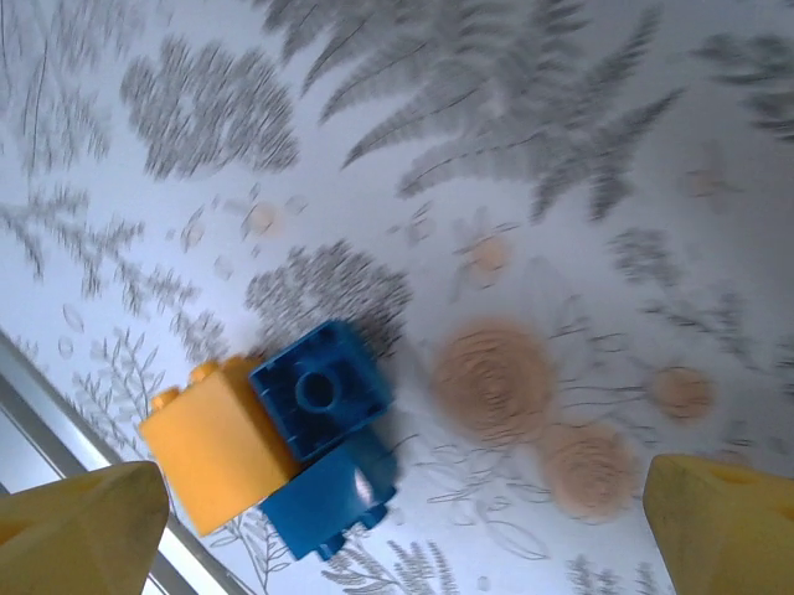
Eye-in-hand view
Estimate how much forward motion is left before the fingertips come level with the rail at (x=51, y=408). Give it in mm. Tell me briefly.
About 78 millimetres.
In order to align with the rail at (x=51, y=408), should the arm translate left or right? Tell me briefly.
I'd say left.
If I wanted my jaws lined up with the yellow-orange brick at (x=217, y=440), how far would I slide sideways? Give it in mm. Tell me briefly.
Roughly 54 millimetres left.
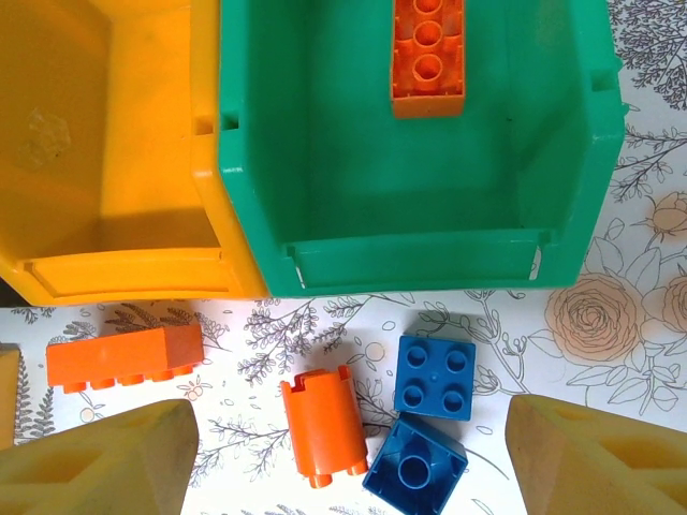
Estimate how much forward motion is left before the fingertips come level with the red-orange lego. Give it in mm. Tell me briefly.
About 55 millimetres.
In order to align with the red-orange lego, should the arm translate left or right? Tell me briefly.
I'd say left.
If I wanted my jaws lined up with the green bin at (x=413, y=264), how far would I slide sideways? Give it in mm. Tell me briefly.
Roughly 25 millimetres right.
